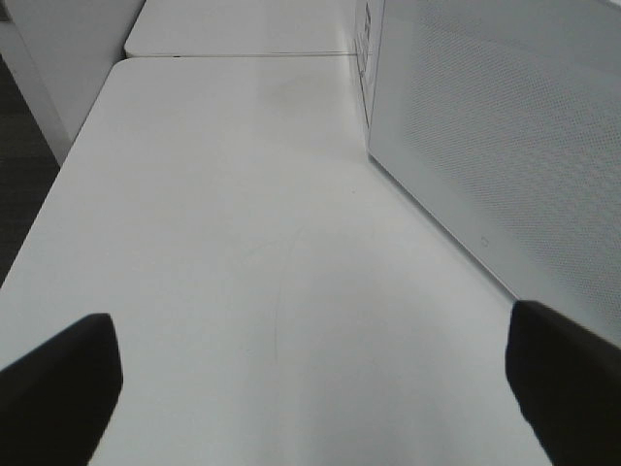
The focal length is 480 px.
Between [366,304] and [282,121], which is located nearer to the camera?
[366,304]

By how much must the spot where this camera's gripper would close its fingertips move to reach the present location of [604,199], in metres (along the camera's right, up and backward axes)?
(0.185, 0.039, -0.181)

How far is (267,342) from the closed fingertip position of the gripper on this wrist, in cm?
28.2

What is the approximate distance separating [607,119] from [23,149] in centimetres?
183.6

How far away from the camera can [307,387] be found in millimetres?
365

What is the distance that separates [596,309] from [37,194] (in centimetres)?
159.8

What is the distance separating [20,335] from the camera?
1.305 ft

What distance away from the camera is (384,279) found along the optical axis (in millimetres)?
431

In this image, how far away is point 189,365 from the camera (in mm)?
378

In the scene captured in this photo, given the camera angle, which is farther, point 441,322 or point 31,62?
point 31,62

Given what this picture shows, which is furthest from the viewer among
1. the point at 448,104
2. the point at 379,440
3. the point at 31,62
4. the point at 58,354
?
the point at 31,62

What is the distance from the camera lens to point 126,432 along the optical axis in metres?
0.345

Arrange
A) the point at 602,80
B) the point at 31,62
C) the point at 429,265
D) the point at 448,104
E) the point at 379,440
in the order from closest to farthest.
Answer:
the point at 602,80, the point at 379,440, the point at 448,104, the point at 429,265, the point at 31,62

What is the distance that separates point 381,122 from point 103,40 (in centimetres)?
41.2

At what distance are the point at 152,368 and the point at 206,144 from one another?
0.274m

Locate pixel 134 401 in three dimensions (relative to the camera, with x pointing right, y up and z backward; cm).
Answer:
(-13.0, -14.1, -36.0)

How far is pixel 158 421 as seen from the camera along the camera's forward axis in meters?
0.350

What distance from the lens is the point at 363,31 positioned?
1.915ft

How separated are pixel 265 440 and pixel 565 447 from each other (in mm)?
279

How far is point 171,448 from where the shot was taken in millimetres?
337

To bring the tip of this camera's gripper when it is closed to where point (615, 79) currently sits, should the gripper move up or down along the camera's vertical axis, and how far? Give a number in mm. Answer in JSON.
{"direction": "up", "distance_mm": 106}

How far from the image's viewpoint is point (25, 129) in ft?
5.791

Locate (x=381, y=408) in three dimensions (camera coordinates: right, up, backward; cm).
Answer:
(5.4, -14.4, -35.4)

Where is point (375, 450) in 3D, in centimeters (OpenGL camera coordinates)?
(4.6, -16.5, -33.4)

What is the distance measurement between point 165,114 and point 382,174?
28.4 cm

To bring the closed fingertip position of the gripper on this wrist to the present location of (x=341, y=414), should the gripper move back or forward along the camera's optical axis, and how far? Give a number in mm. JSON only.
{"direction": "forward", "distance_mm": 231}

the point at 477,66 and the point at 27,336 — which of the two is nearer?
the point at 477,66
